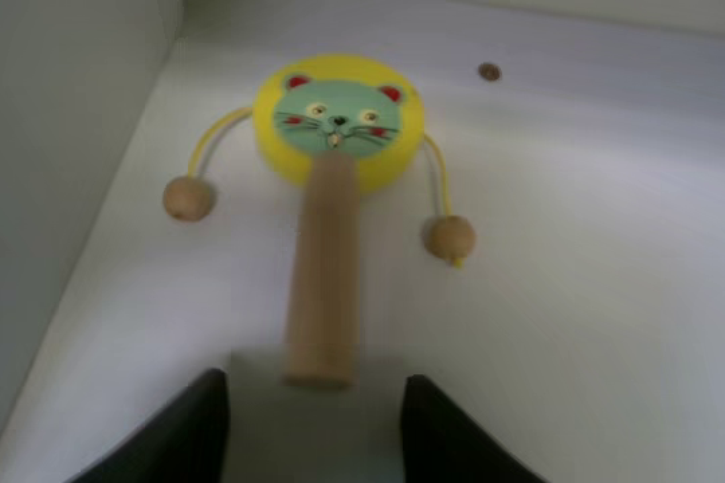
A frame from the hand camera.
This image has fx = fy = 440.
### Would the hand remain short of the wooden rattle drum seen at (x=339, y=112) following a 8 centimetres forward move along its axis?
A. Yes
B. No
A.

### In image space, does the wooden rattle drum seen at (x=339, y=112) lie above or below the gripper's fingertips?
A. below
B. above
B.

